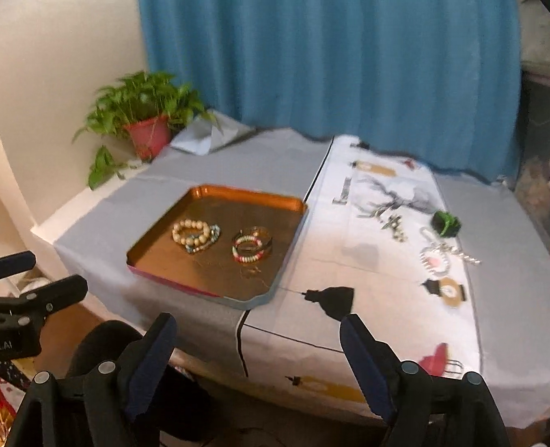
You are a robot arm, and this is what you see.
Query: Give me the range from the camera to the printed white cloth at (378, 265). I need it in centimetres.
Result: Roughly 34.3 cm from the viewpoint.
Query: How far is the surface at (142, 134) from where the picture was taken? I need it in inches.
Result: 25.1 in from the camera.
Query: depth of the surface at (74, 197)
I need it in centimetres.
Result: I'd say 59.0 cm.
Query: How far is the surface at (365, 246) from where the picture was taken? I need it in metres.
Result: Around 0.377 m.
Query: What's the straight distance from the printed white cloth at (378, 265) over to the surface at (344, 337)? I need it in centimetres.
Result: Just about 27.0 cm.
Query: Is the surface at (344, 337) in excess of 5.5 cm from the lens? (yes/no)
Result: yes
